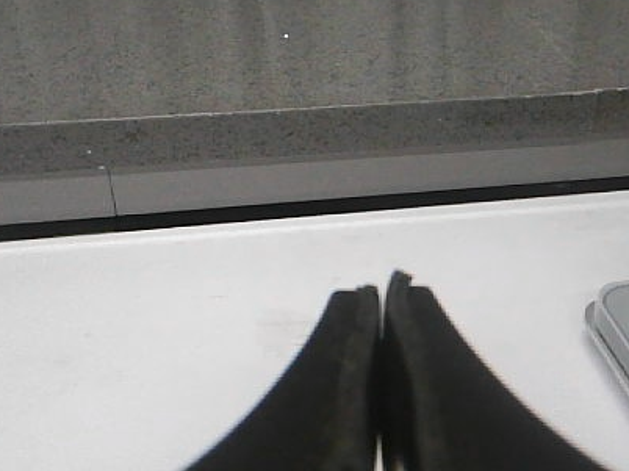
How far is the surface at x=479, y=22 from me, looking through this camera? No need to be exact. Say it as you would aloud.
Seven hundred two millimetres
Could you estimate how far the surface at x=266, y=222 is from the camera? No need to be exact. Say it as you would aloud.
Six hundred four millimetres
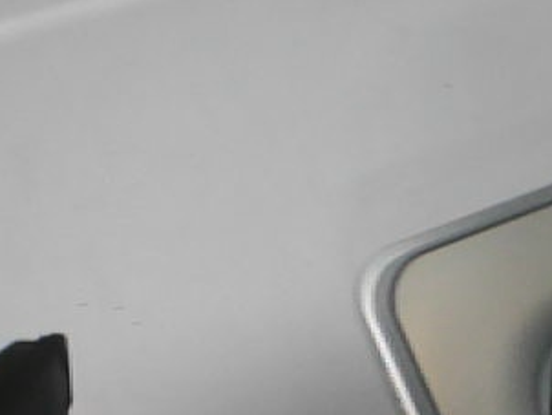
How far is the scale seen at x=525, y=284 from me, looking through this camera? No need to be exact. Say it as you would aloud.
Three hundred thirteen millimetres
Could you estimate how far the surface at x=156, y=95 is from the camera? No need to be exact. Say it as you would aloud.
Three hundred sixty-six millimetres
